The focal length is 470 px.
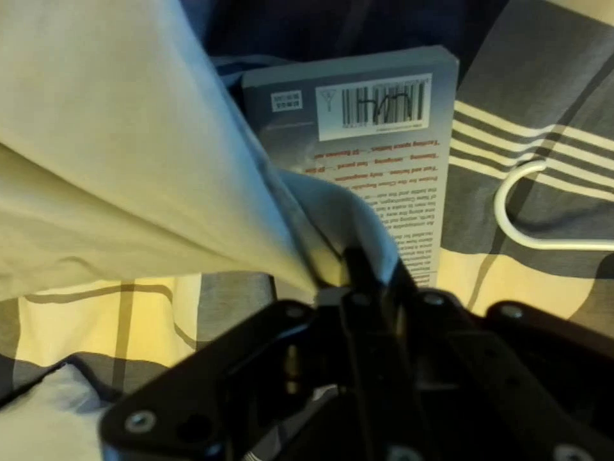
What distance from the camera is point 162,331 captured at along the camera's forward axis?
1.129ft

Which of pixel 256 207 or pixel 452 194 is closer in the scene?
pixel 256 207

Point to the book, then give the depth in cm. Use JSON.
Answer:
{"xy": [375, 153], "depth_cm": 25.5}

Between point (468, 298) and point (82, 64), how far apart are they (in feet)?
0.953

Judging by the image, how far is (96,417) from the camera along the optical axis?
0.362 metres

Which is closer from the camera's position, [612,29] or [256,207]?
[256,207]

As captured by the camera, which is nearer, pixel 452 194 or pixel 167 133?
pixel 167 133

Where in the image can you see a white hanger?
(593,245)

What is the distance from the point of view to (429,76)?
0.232 meters

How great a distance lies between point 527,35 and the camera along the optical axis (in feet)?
0.800

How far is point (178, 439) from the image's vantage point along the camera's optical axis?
3.30 inches

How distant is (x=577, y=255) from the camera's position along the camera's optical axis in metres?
0.332

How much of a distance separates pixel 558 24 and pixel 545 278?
17.5 cm

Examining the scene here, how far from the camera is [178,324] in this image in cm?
32.2

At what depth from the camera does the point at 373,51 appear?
243mm

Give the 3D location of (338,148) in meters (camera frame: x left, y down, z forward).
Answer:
(-0.016, -0.044, 0.250)

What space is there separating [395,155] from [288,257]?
119 mm

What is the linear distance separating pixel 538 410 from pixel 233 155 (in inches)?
4.53

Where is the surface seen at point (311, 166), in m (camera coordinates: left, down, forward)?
(-0.002, -0.034, 0.253)
